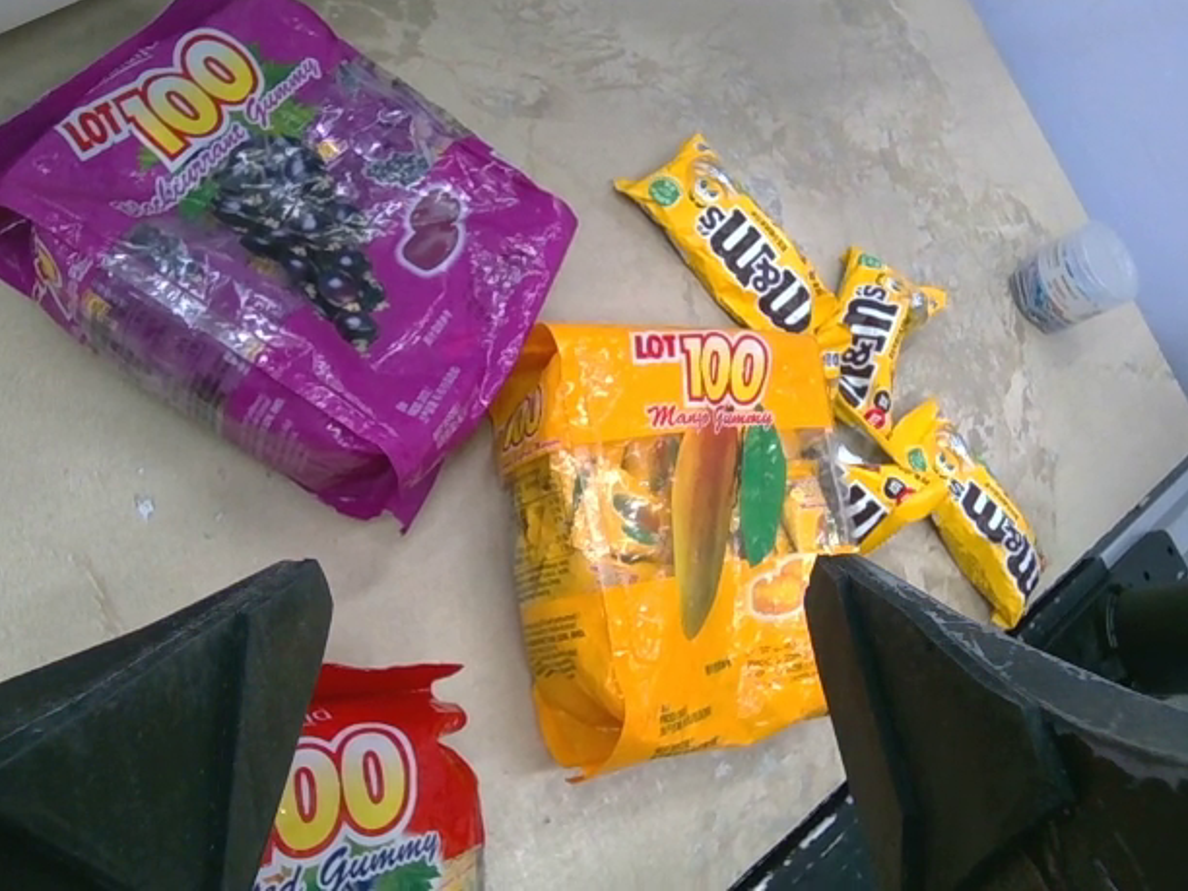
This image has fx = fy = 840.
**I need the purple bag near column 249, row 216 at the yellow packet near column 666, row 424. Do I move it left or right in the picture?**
Right.

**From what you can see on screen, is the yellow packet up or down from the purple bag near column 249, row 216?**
Down.

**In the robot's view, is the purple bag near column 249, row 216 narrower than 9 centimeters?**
No.

